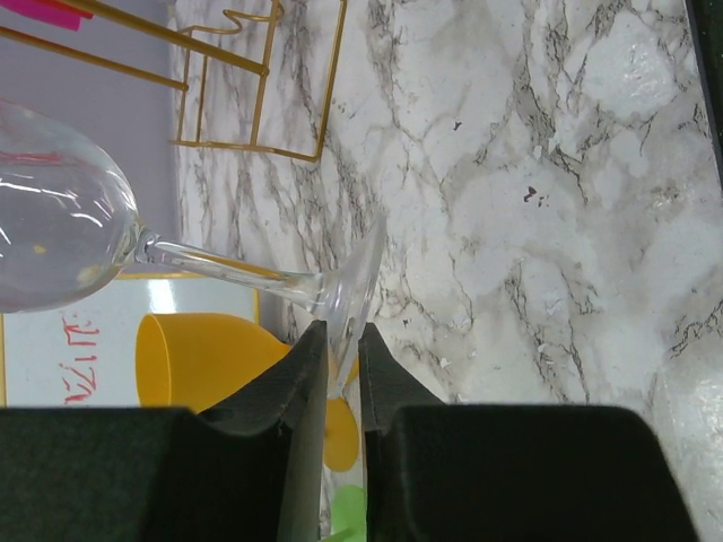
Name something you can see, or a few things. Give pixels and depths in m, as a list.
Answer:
- bowl (57, 226): 0.153 m

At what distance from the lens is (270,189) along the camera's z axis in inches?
20.29

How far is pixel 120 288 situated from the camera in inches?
18.60

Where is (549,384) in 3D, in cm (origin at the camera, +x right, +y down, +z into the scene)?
(11.1, 6.5, 26.6)

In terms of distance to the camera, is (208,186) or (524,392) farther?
(208,186)

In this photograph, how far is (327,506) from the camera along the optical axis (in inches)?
17.16

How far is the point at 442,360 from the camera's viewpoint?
1.074ft

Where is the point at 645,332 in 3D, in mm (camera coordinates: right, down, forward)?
(146, 29, 228)

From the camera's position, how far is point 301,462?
0.269 ft

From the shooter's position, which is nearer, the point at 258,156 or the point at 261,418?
the point at 261,418

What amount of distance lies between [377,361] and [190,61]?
766 millimetres

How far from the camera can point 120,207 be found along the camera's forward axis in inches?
6.49

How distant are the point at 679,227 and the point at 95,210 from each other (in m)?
0.260

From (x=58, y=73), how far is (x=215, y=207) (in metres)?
0.348

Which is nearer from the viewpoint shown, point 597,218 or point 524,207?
point 597,218

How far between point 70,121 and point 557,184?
740mm

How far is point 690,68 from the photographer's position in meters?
0.213

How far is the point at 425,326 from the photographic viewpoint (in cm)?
34.0
